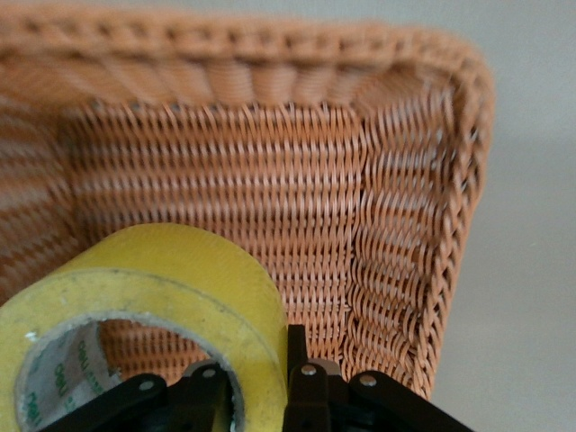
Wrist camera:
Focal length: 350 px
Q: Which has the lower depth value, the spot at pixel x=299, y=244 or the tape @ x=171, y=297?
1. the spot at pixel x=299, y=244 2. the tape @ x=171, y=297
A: 2. the tape @ x=171, y=297
